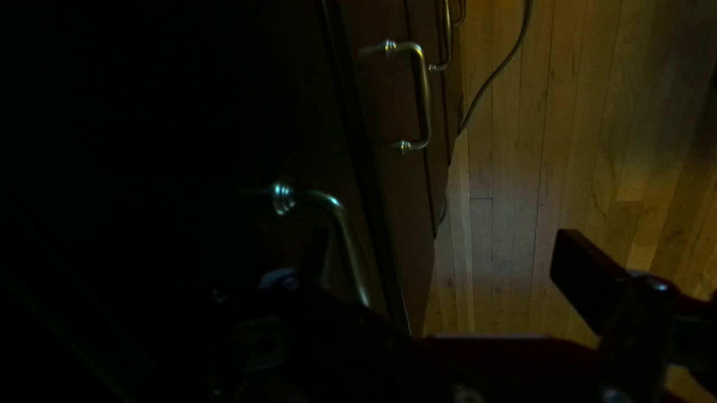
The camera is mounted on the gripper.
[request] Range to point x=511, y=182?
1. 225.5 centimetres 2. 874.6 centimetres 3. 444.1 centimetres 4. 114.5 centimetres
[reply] 4
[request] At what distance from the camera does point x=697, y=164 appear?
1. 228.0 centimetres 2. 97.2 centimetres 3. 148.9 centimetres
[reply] 2
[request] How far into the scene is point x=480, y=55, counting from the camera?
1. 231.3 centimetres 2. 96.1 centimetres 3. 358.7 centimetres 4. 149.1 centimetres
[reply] 2
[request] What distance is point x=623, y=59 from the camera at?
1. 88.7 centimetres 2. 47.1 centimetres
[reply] 1
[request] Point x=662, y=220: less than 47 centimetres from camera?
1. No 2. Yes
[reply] 1
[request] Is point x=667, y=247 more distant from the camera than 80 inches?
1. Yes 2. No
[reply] 2
